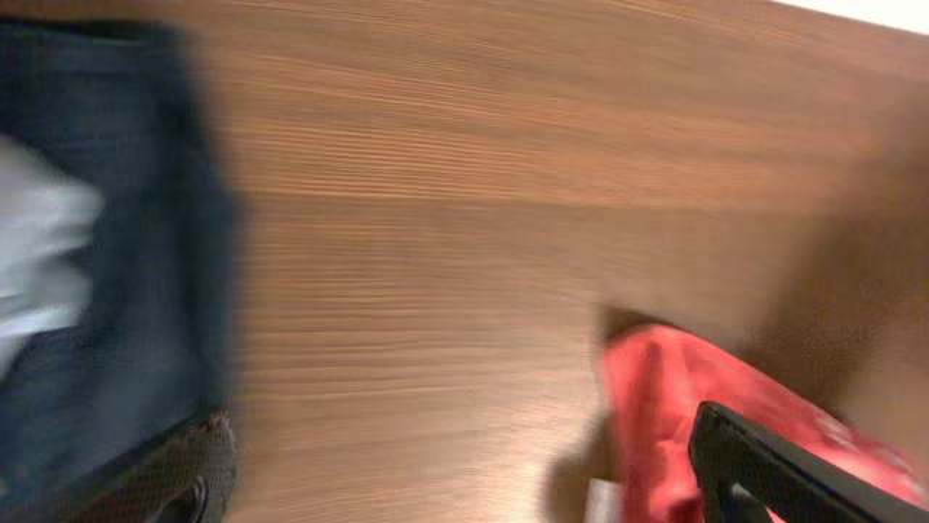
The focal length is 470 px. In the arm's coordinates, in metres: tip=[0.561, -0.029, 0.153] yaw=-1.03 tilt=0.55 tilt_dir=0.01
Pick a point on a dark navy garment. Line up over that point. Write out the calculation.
Dark navy garment: at (111, 376)
Where the gripper would land: (374, 328)
Error right in the image ≈ -0.102 m
Error up in the image ≈ -0.011 m
Image right, in the arm's axes = (cos(yaw), sin(yaw)) = (cos(-1.03), sin(-1.03)) = (0.515, -0.857)
Image up, in the arm's axes = (-sin(yaw), cos(yaw)) = (0.857, 0.515)
Move = error right · image right + error up · image up = -0.102 · (0.515, -0.857) + (-0.011) · (0.857, 0.515) = (-0.062, 0.082) m
Target = tip + move = (0.561, -0.029) + (-0.062, 0.082) = (0.499, 0.053) m
Length of the move = √((-0.062)² + 0.082²) = 0.103 m
Lined up before the move (within 0.02 m)? 0.103 ≥ 0.02, so no
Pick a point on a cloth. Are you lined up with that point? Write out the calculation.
Cloth: at (669, 372)
Where the gripper would land: (374, 328)
Error right in the image ≈ 0.175 m
Error up in the image ≈ -0.031 m
Image right, in the arm's axes = (cos(yaw), sin(yaw)) = (cos(-1.03), sin(-1.03)) = (0.515, -0.857)
Image up, in the arm's axes = (-sin(yaw), cos(yaw)) = (0.857, 0.515)
Move = error right · image right + error up · image up = 0.175 · (0.515, -0.857) + (-0.031) · (0.857, 0.515) = (0.064, -0.166) m
Target = tip + move = (0.561, -0.029) + (0.064, -0.166) = (0.625, -0.195) m
Length of the move = √(0.064² + (-0.166)²) = 0.178 m
Lined up (within 0.02 m)? 0.178 ≥ 0.02, so no
